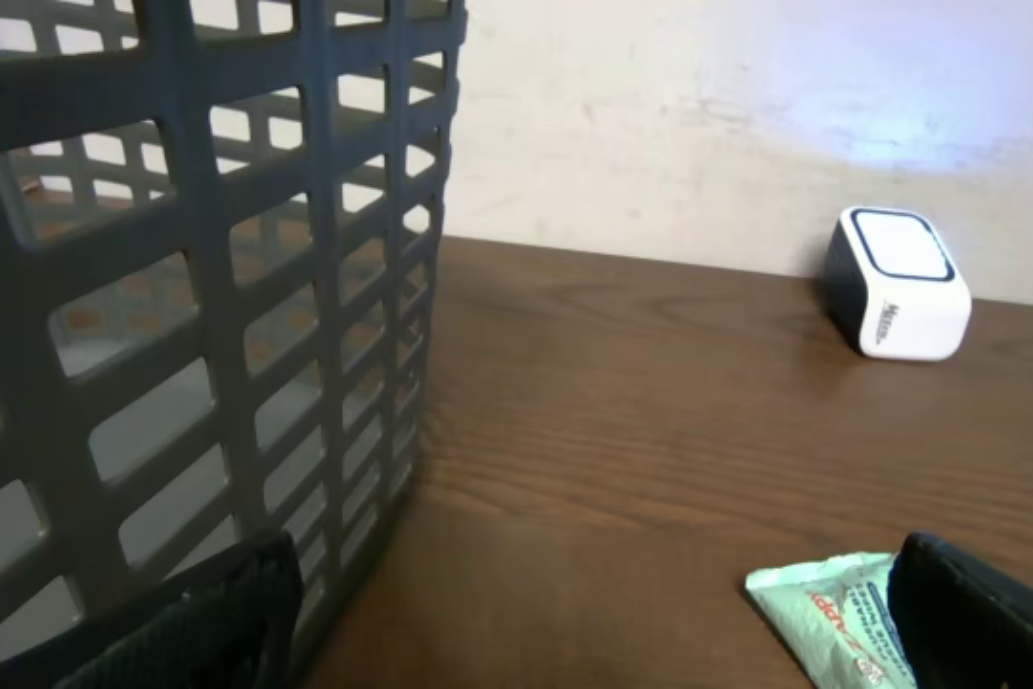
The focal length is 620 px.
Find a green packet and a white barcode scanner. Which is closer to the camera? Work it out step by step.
Green packet: at (823, 600), depth ≈ 27.0 cm
White barcode scanner: at (896, 286), depth ≈ 46.8 cm
Depths: 27.0 < 46.8
Closer: green packet
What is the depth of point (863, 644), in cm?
25.1
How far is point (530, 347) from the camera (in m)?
0.460
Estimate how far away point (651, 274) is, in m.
0.594
